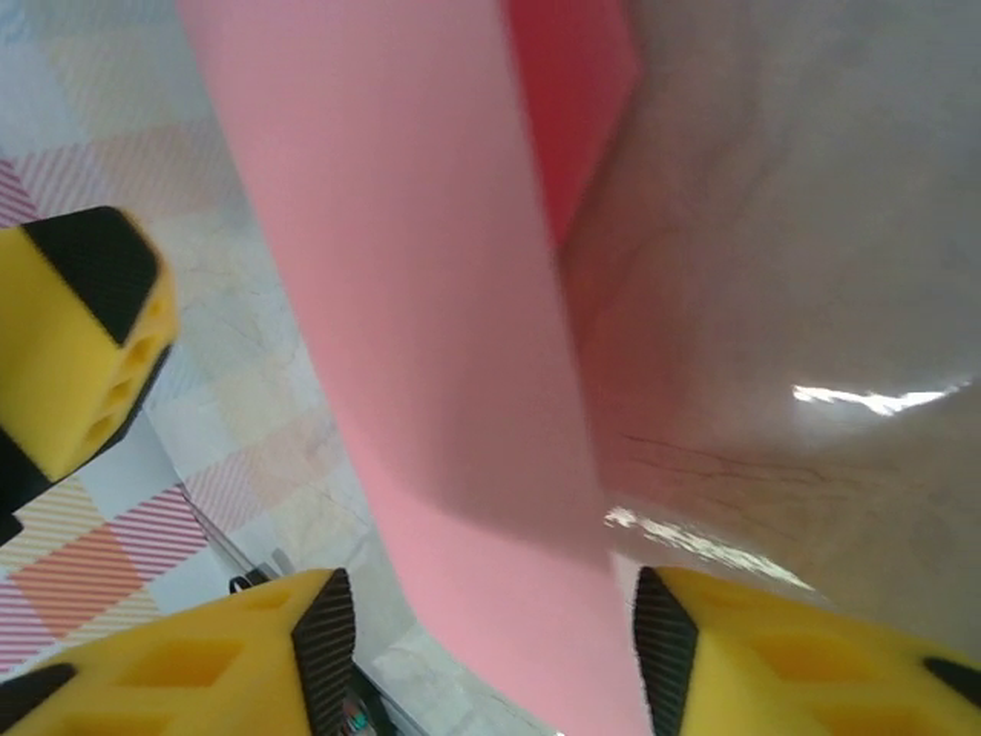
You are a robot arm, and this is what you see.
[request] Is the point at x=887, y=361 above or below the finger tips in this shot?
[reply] Above
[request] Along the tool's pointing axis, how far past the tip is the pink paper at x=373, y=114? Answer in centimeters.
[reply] 4.7 centimeters
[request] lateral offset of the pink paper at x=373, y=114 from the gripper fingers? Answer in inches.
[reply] Left by 0.8 inches
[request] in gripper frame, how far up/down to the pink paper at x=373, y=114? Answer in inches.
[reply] Up by 2.6 inches
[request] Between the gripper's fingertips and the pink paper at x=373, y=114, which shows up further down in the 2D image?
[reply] The gripper's fingertips
